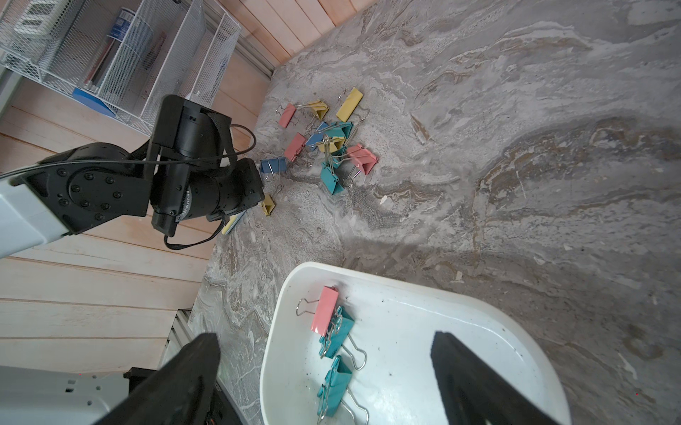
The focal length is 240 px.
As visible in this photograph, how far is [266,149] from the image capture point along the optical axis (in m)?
0.60

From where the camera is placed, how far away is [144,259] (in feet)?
1.99

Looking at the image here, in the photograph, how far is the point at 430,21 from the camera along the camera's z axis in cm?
34.8

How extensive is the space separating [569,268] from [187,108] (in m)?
0.36

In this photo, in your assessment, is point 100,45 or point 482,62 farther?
point 100,45

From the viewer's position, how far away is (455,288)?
22.3 cm

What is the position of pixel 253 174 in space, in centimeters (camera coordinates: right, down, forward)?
(-10.7, -4.8, 34.7)

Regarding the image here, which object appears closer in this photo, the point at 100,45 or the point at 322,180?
the point at 322,180

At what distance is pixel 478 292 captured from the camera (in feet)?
0.69

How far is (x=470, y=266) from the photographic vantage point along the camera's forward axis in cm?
22.1

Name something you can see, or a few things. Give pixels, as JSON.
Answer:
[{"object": "storage box", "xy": [479, 312]}]

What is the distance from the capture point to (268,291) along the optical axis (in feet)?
1.36

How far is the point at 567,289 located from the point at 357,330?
188mm

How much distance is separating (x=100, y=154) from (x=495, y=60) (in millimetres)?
406

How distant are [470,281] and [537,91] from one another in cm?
18.1

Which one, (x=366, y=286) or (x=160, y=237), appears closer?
(x=366, y=286)

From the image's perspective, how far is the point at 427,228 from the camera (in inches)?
10.20

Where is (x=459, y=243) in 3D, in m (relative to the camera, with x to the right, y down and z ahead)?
(0.130, 0.031, 0.233)
